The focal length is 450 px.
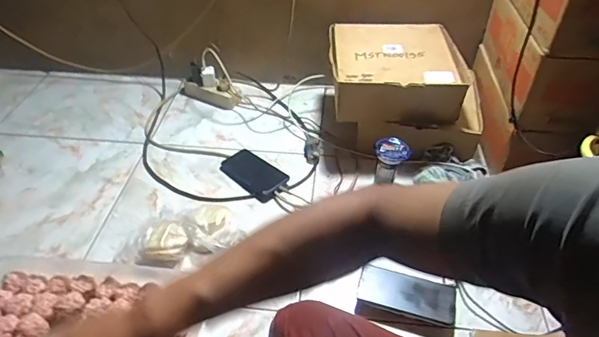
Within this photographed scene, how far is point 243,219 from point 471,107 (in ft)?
1.82

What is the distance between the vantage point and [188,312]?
1.255 ft

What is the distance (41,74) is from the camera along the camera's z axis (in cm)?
127.5

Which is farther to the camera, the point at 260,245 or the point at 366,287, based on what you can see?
the point at 366,287

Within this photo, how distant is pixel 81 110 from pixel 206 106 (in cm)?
30.7

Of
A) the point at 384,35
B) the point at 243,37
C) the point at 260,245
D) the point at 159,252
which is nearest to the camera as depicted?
the point at 260,245

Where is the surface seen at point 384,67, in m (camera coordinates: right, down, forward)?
(0.180, -0.214, 0.953)

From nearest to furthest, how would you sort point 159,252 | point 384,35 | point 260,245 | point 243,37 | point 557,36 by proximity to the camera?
1. point 260,245
2. point 557,36
3. point 159,252
4. point 384,35
5. point 243,37

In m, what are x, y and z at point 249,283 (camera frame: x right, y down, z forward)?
(-0.044, 0.102, 0.400)

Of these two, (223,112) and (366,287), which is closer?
(366,287)

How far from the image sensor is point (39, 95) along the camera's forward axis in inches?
47.93

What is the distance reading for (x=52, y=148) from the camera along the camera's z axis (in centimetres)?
104.3

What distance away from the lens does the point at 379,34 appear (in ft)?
3.31

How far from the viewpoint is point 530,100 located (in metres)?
0.81

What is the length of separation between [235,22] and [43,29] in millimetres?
524

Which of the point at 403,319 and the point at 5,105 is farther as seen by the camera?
the point at 5,105

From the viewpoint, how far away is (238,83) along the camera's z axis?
1197mm

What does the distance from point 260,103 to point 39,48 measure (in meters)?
0.62

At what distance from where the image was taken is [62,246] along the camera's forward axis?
2.746ft

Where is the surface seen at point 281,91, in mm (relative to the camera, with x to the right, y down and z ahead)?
(-47, -204, 1199)

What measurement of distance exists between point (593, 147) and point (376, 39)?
48.0 centimetres

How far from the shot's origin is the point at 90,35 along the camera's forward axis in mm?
1202

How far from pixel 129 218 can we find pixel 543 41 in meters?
0.81
